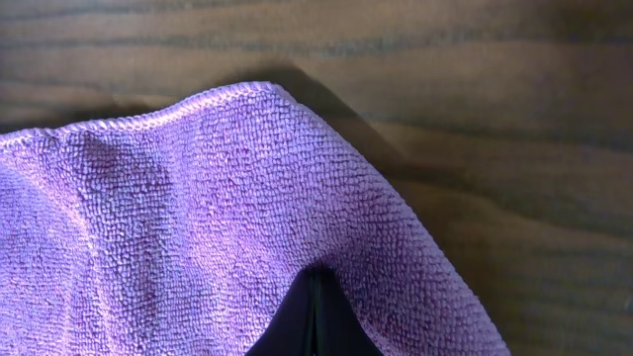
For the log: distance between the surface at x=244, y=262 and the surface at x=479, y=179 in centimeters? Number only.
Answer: 7.4
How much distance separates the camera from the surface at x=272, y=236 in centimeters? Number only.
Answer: 9.8
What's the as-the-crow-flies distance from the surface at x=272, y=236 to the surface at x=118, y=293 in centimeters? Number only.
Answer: 6.4
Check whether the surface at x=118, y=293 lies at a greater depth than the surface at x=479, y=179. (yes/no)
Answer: yes
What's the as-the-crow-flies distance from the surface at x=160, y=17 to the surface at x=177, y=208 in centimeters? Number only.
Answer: 6.8
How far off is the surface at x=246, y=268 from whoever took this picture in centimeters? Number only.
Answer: 10.3
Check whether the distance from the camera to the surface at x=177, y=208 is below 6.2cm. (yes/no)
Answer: no
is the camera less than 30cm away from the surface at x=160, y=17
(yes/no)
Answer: yes
